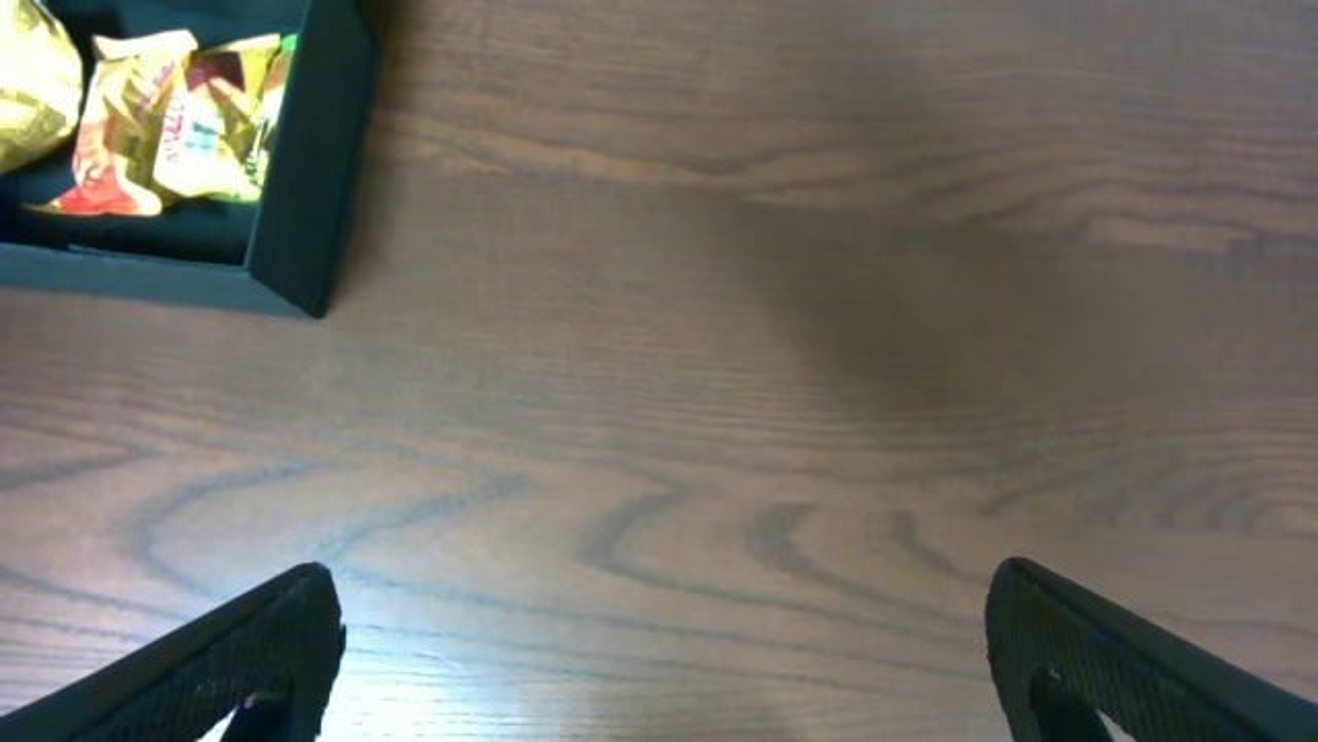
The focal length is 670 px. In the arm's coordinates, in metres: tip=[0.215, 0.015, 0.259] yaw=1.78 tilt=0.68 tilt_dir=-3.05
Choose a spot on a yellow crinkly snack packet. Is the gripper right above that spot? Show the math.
Yellow crinkly snack packet: at (139, 62)
Where the gripper would land: (607, 557)
Gap right in the picture ≈ -0.253 m
Gap up in the picture ≈ 0.248 m
Picture right, in the arm's axes = (cos(yaw), sin(yaw)) = (cos(1.78), sin(1.78)) = (-0.208, 0.978)
Picture up, in the arm's axes = (-sin(yaw), cos(yaw)) = (-0.978, -0.208)
Move = gap right × picture right + gap up × picture up = -0.253 × (-0.208, 0.978) + 0.248 × (-0.978, -0.208) = (-0.190, -0.299) m
Target = tip + move = (0.215, 0.015) + (-0.190, -0.299) = (0.025, -0.284) m
Distance to move = √((-0.190)² + (-0.299)²) = 0.354 m
Lined up (within 0.02 m)? 0.354 ≥ 0.02, so no
